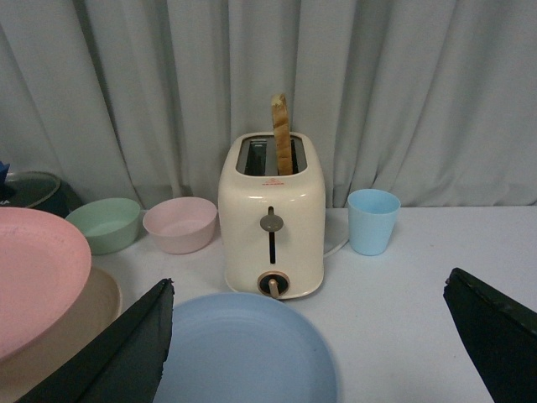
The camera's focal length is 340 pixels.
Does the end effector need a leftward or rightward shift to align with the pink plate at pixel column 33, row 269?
left

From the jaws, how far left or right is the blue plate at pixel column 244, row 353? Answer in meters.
left: 0.035 meters

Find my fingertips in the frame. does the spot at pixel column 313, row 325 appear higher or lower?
lower

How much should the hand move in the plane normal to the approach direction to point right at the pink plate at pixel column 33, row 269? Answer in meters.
left: 0.267 meters, down: 0.172 meters

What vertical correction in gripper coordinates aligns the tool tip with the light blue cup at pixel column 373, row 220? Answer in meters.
down: 0.182 meters

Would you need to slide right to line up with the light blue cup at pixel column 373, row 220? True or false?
true

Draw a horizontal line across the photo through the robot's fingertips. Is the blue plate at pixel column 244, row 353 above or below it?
below

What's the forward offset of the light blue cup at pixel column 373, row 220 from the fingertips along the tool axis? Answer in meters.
about 0.319 meters

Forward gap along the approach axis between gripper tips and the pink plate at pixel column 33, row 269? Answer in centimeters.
about 20.3 centimeters

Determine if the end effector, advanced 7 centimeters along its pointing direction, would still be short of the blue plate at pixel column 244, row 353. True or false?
true

